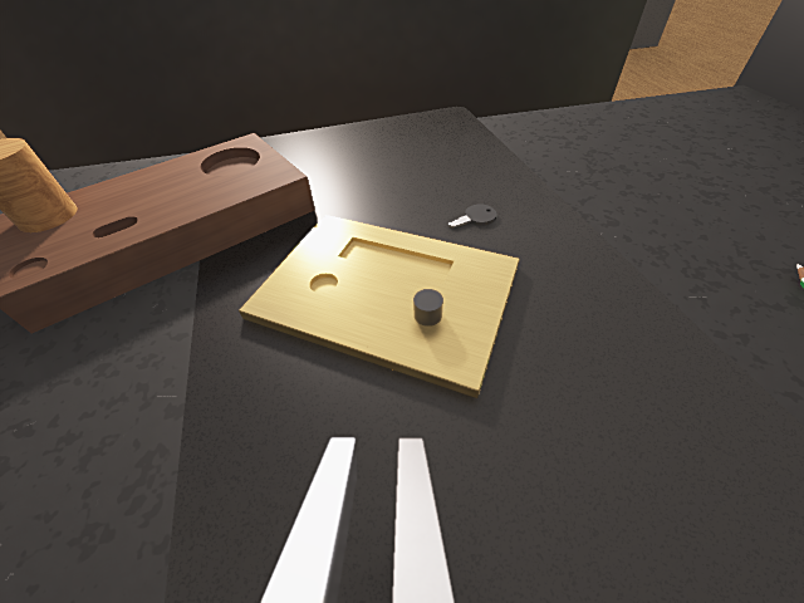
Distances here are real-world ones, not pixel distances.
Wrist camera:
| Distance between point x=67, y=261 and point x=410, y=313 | 22.5 cm |
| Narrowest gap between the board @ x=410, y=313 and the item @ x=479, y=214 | 2.8 cm |
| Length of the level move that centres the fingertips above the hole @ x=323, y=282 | 14.5 cm |
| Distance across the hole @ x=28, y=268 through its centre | 2.1 cm |
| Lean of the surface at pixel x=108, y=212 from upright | 90° |
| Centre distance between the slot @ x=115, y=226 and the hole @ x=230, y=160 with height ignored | 10.7 cm |
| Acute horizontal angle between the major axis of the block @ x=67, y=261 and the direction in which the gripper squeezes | 39° |
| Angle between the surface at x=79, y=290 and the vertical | 0° |
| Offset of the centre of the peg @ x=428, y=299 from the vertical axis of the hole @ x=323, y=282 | 7.6 cm |
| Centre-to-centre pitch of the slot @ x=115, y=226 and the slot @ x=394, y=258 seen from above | 19.9 cm |
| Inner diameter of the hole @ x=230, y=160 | 5.0 cm |
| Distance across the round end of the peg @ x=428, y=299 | 1.8 cm |
